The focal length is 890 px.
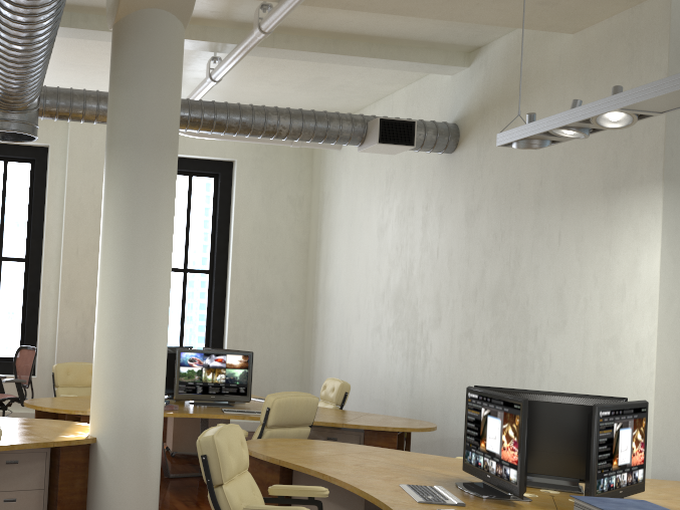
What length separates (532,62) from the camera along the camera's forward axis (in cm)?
873

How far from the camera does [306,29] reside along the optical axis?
29.2 ft

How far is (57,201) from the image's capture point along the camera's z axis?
12121mm

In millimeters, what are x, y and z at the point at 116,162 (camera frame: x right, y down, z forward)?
(-1512, -650, 6017)

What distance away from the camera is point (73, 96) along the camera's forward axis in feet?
27.2

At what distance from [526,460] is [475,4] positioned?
391 centimetres

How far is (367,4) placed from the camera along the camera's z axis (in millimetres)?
7374

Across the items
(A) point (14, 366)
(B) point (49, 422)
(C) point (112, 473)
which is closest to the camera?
(C) point (112, 473)

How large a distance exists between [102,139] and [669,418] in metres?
8.02

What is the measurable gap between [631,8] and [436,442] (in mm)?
4470

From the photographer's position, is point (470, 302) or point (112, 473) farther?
point (470, 302)

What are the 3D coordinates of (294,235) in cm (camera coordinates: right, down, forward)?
(-67, -29, 1345)

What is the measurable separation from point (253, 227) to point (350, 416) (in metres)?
4.92

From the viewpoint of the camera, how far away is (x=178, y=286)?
68.9 feet

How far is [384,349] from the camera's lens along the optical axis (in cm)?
1097

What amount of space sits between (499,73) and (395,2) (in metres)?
2.15

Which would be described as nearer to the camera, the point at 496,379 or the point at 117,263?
the point at 117,263

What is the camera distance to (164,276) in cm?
607

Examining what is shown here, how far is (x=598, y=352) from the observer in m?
7.60

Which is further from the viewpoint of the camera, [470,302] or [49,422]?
[470,302]

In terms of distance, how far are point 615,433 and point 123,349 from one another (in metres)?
2.93

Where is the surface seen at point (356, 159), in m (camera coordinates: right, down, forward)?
(0.18, -1.25, 12.17)

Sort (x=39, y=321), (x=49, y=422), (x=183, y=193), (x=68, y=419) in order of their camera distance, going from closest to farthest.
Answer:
(x=49, y=422) < (x=68, y=419) < (x=39, y=321) < (x=183, y=193)
